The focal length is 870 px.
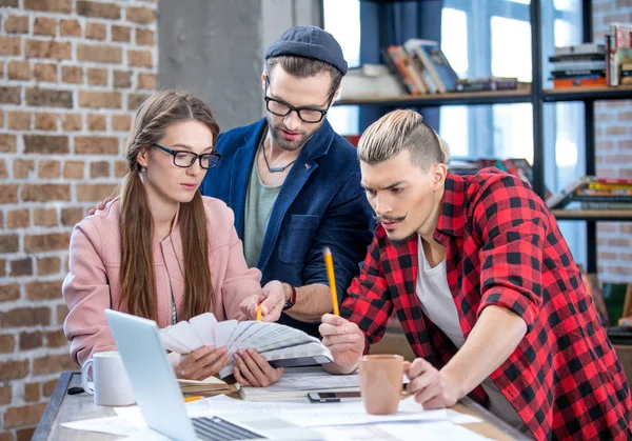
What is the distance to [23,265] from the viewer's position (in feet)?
10.7

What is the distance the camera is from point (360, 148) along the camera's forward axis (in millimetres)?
1836

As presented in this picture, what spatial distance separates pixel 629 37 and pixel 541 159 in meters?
0.61

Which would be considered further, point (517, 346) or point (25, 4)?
point (25, 4)

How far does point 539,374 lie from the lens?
1.76 m

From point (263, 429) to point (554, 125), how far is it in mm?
2950

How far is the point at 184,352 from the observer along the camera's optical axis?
169 cm

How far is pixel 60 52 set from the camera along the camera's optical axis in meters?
3.34

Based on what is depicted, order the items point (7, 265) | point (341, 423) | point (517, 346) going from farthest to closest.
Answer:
point (7, 265) → point (517, 346) → point (341, 423)

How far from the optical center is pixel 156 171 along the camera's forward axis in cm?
203

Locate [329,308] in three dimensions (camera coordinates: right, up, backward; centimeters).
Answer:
(3, -23, -225)

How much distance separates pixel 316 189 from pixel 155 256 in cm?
53

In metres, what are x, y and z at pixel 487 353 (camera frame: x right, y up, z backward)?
(0.31, -0.24, -1.56)

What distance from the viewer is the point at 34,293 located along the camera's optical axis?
130 inches

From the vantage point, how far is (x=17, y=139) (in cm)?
326

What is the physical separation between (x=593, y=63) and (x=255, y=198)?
1862mm

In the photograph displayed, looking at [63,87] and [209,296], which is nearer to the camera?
[209,296]

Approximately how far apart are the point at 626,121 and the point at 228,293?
2956 millimetres

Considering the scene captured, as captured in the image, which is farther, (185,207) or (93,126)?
(93,126)

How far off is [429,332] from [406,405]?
1.46ft

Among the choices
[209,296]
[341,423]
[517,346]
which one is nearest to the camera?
[341,423]

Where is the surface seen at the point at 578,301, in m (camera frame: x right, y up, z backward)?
(0.55, -0.17, -1.82)

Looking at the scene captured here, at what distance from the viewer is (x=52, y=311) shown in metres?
3.33
